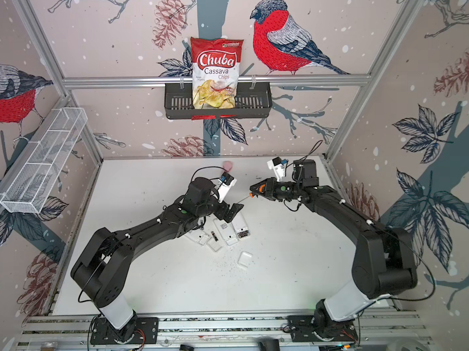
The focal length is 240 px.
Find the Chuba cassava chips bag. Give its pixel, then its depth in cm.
(215, 63), 84.1 cm
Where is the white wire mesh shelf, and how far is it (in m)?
(28, 188), 0.720 m
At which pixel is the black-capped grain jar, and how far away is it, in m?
(268, 346), 0.681 m
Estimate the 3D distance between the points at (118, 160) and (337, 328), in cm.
113.4
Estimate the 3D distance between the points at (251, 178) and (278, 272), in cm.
44.8
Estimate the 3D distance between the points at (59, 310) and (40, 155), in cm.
51.6
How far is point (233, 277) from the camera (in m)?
0.858
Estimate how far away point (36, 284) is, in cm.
81.1
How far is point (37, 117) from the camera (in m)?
0.852
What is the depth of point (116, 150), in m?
1.236
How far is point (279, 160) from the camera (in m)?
0.829
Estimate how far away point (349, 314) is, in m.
0.592
